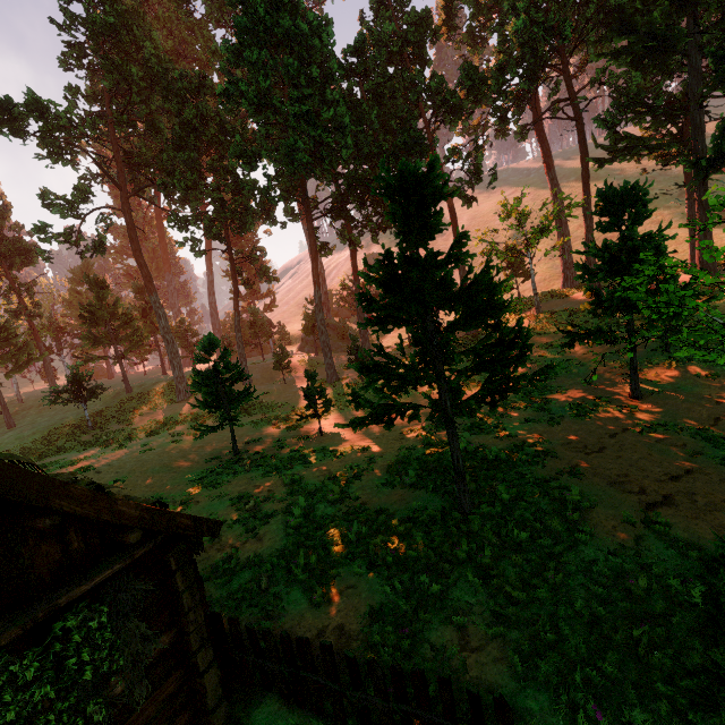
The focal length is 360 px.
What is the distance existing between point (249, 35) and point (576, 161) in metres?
68.9

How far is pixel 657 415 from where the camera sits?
13.7 meters

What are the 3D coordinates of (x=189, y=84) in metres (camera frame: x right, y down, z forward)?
(-12.87, -20.73, 27.02)

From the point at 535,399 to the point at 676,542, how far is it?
10080 millimetres

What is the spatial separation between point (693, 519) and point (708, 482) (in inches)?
92.9

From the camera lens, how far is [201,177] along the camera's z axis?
27781 millimetres

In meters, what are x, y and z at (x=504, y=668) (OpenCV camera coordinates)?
(2.33, 5.02, 5.94)

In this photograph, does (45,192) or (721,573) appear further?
(45,192)

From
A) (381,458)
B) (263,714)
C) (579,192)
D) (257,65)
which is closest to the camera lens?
(263,714)

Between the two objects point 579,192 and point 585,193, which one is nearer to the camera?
point 585,193

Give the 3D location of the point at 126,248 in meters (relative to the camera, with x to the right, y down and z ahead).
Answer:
(-42.31, -20.39, 64.94)

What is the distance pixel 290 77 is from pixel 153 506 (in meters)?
26.9

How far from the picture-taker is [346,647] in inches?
277

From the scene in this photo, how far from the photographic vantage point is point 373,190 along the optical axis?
8.58 m

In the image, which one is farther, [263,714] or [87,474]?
[87,474]

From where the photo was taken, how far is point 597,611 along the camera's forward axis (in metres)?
6.31

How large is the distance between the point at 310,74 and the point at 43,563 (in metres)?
29.0

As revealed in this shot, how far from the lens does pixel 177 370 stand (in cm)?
3064

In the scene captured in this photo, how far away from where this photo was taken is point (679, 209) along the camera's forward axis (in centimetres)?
4244

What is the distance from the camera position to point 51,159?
27.5 m

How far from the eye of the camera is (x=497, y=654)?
616 centimetres

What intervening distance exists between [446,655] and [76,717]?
552 centimetres

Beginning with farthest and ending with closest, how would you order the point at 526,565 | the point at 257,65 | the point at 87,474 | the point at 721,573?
the point at 257,65 > the point at 87,474 > the point at 526,565 > the point at 721,573
